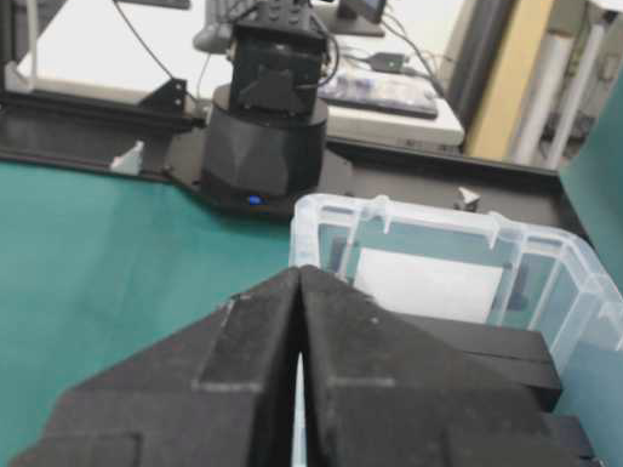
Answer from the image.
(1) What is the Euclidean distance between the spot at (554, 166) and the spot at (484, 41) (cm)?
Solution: 75.5 cm
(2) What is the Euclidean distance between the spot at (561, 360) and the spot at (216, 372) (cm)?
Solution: 41.4 cm
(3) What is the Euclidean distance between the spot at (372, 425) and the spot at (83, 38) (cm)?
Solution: 118.8 cm
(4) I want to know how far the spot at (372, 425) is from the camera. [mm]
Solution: 82 mm
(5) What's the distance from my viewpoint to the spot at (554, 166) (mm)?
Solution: 2364 mm
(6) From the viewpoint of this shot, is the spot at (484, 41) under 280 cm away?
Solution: yep
